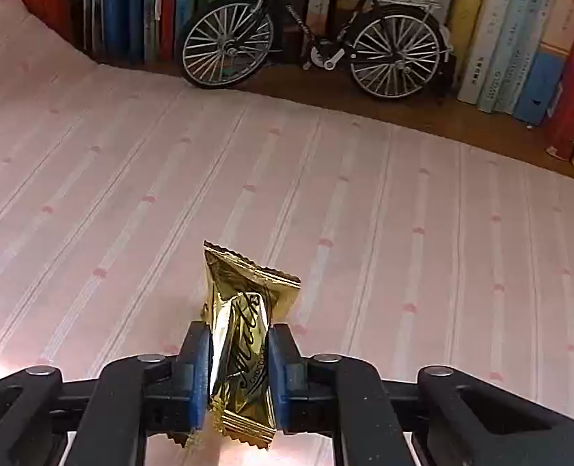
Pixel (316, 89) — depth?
~33.2 cm
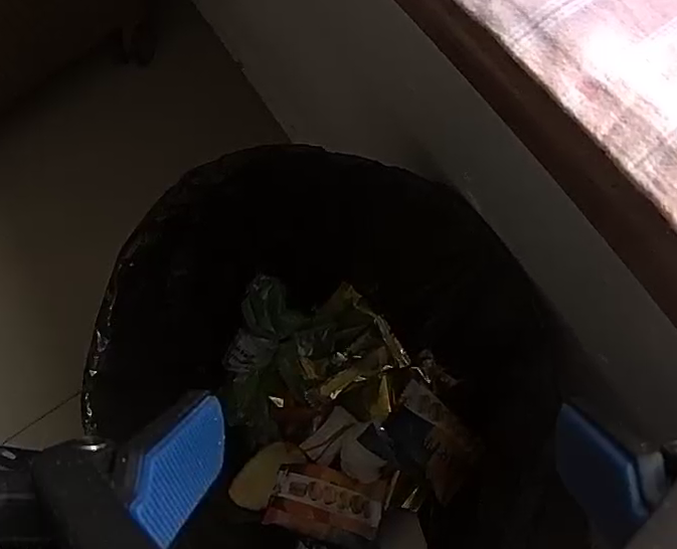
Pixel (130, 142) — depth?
~95.5 cm
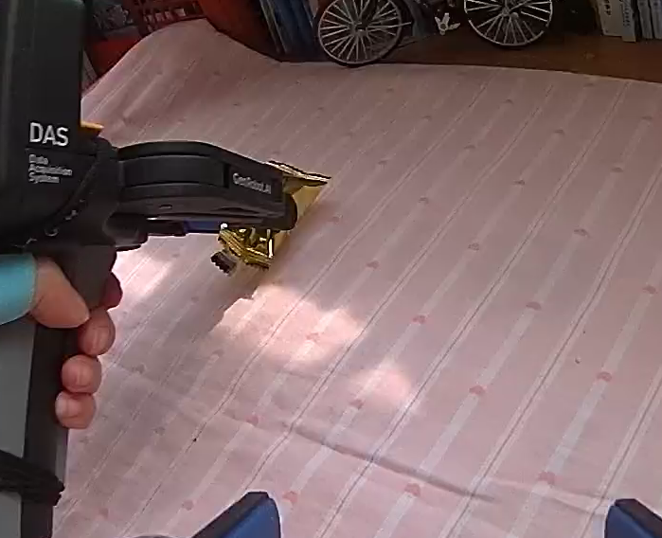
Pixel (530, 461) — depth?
~24.8 cm
